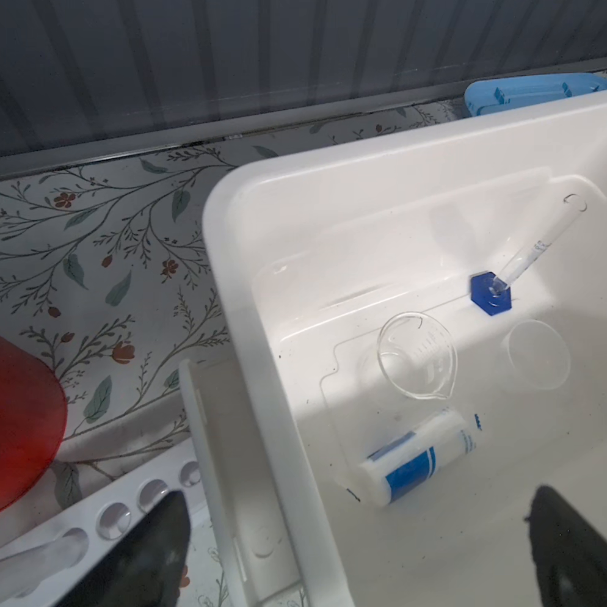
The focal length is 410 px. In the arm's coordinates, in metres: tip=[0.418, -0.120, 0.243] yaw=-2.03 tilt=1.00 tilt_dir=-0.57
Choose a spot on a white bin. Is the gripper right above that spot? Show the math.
White bin: pixel (405, 145)
Going straight down, the gripper lands at: (330, 521)
Error right in the picture: about 0.037 m
Error up in the picture: about 0.167 m
Picture right, in the arm's axes = (cos(yaw), sin(yaw)) = (cos(-2.03), sin(-2.03)) = (-0.443, -0.896)
Picture up, in the arm's axes = (-sin(yaw), cos(yaw)) = (0.896, -0.443)
Move = error right * picture right + error up * picture up = 0.037 * (-0.443, -0.896) + 0.167 * (0.896, -0.443) = (0.133, -0.107) m
New position = tip + move = (0.418, -0.120) + (0.133, -0.107) = (0.551, -0.227) m
Distance to move = sqrt(0.133^2 + (-0.107)^2) = 0.171 m
Lined up (within 0.02 m)? 0.171 >= 0.02, so no
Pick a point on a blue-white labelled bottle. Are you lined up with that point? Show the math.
Blue-white labelled bottle: pixel (419, 462)
Going straight down, the gripper lands at: (330, 521)
Error right in the picture: about 0.077 m
Error up in the picture: about 0.036 m
Picture right, in the arm's axes = (cos(yaw), sin(yaw)) = (cos(-2.03), sin(-2.03)) = (-0.443, -0.896)
Picture up, in the arm's axes = (-sin(yaw), cos(yaw)) = (0.896, -0.443)
Move = error right * picture right + error up * picture up = 0.077 * (-0.443, -0.896) + 0.036 * (0.896, -0.443) = (-0.002, -0.085) m
New position = tip + move = (0.418, -0.120) + (-0.002, -0.085) = (0.416, -0.205) m
Distance to move = sqrt((-0.002)^2 + (-0.085)^2) = 0.085 m
Lined up (within 0.02 m)? 0.085 >= 0.02, so no
